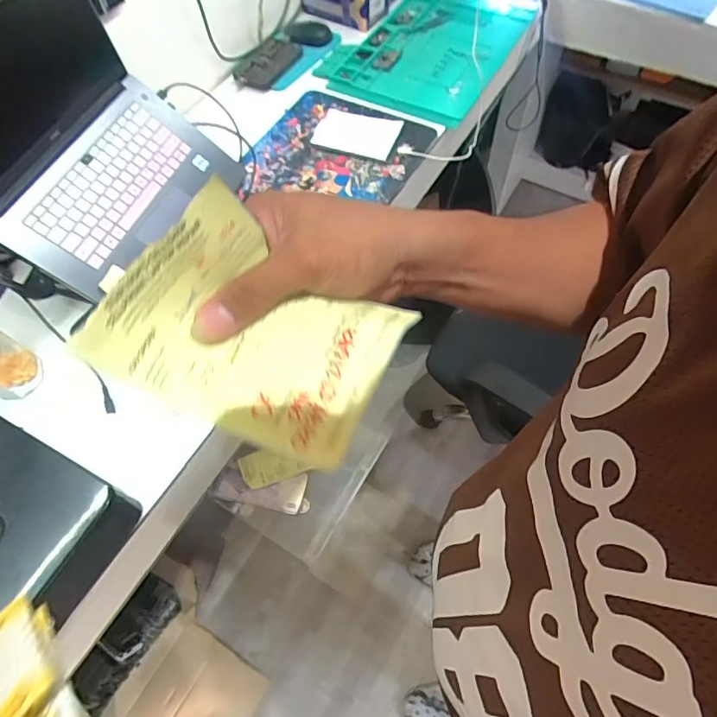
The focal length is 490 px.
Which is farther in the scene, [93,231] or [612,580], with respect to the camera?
[93,231]

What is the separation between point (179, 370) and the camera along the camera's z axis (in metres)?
0.254

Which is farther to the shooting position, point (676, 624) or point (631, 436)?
point (631, 436)

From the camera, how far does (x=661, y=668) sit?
163 mm

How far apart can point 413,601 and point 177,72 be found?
134.3 cm

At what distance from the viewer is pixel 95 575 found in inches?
22.17

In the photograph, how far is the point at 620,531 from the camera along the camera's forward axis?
0.635 ft

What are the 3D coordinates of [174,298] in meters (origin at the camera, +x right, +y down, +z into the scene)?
(-0.092, -0.030, 0.247)

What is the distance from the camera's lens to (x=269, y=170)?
0.935m

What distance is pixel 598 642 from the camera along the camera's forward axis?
0.192m

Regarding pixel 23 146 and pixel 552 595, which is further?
pixel 23 146

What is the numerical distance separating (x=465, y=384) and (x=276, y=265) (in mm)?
631

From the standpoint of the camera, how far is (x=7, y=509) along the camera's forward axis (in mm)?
547

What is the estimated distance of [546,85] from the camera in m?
1.373

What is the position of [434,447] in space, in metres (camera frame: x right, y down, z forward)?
(0.214, 0.251, 1.385)

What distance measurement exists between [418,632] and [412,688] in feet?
0.378

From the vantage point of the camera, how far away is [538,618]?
0.775ft

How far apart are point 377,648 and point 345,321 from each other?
1.192m

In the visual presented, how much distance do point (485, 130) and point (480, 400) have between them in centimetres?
86.2

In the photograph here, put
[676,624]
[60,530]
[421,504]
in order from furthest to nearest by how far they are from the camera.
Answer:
[421,504] → [60,530] → [676,624]

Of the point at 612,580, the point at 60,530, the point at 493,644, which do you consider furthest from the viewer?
the point at 60,530

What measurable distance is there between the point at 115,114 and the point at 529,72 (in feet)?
3.238

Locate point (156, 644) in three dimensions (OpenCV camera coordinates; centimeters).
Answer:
(-49.4, 69.9, 120.9)
